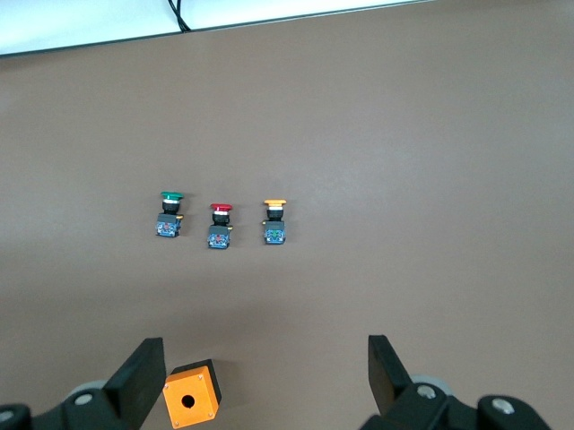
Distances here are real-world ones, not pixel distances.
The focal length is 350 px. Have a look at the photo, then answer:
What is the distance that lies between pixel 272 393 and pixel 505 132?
636 mm

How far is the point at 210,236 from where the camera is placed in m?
0.60

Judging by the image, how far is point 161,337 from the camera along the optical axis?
62.9 cm

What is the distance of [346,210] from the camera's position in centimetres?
62.7

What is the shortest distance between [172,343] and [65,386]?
0.701 ft

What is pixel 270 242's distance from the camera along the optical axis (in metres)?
0.60

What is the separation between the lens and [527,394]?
2.038 ft

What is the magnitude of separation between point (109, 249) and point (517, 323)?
29.63 inches

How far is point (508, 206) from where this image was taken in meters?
0.62

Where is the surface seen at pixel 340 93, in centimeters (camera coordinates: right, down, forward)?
(9.3, -22.3, 62.8)

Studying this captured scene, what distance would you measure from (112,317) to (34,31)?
1.756ft

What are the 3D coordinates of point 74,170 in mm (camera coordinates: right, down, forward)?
(-394, -84, 633)

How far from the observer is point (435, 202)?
2.052ft

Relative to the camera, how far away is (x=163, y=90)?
0.63 meters

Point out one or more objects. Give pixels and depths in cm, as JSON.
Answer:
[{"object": "orange box", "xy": [190, 395], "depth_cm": 56.5}]
